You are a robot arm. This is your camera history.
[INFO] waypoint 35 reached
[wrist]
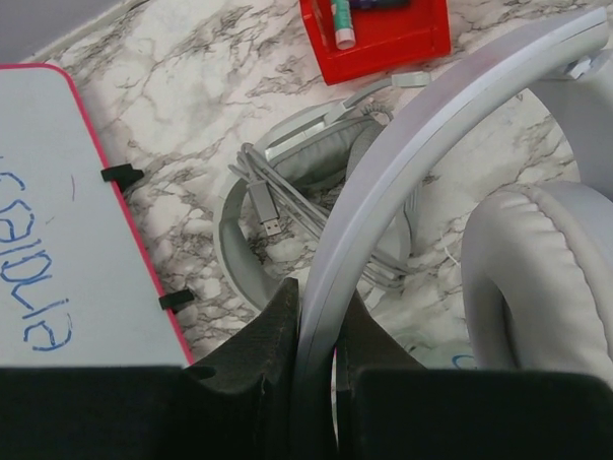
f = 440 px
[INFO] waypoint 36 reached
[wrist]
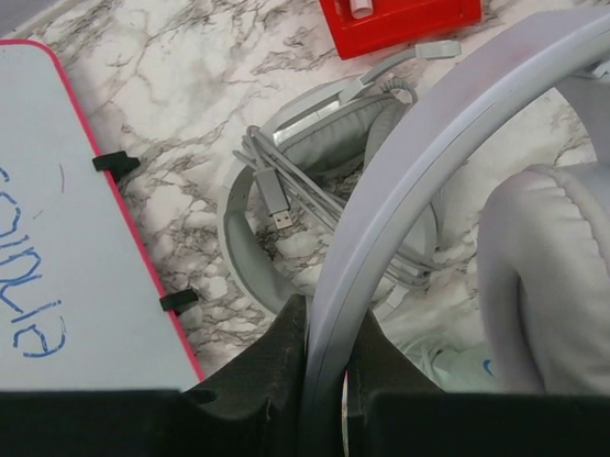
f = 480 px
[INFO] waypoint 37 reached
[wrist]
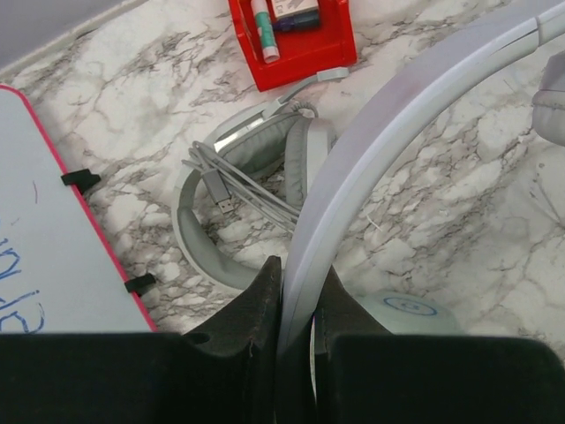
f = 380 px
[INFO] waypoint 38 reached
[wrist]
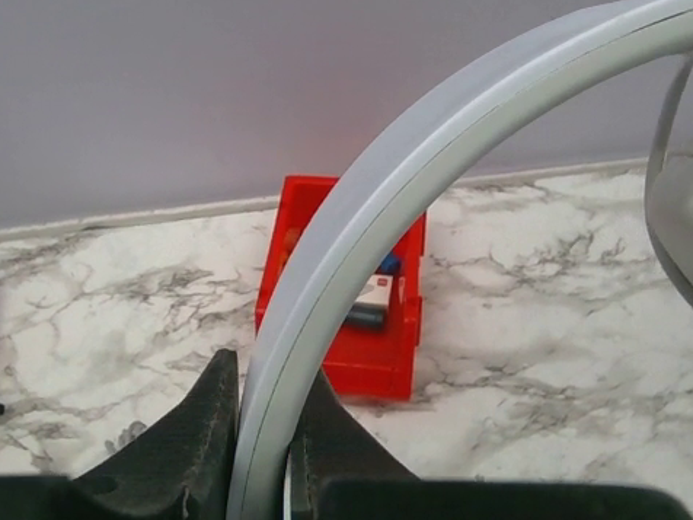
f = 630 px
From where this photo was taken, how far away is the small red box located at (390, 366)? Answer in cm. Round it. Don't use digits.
fifty-one centimetres
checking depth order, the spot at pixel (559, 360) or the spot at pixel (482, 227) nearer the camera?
the spot at pixel (559, 360)
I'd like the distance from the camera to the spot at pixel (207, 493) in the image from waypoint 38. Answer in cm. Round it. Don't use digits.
eight centimetres
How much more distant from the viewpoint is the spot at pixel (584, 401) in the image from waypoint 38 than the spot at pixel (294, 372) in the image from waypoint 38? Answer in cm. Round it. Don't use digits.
forty-one centimetres
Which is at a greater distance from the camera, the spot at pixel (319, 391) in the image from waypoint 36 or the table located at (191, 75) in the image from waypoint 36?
the table located at (191, 75) in the image from waypoint 36
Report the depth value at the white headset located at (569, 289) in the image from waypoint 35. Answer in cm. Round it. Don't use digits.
nine centimetres
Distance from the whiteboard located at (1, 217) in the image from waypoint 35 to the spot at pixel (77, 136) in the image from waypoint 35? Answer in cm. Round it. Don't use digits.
twelve centimetres
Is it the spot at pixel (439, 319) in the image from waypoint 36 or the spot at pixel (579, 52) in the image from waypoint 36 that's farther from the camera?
the spot at pixel (439, 319) in the image from waypoint 36
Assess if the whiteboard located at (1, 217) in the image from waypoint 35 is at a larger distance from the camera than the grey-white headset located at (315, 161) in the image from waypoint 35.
yes
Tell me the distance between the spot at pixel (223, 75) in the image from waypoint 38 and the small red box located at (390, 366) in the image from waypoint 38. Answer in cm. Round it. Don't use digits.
twenty-eight centimetres
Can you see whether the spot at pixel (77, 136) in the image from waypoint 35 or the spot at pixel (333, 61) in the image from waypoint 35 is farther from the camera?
the spot at pixel (77, 136) in the image from waypoint 35
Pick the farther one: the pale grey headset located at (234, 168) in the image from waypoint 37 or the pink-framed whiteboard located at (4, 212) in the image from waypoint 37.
the pink-framed whiteboard
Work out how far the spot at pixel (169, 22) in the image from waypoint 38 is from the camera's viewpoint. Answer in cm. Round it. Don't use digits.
forty-nine centimetres
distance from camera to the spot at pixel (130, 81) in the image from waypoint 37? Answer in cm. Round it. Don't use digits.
fifty-two centimetres
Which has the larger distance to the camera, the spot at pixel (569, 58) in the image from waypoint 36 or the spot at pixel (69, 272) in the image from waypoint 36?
the spot at pixel (69, 272) in the image from waypoint 36
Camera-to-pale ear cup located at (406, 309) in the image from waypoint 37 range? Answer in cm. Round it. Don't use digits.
thirty-four centimetres
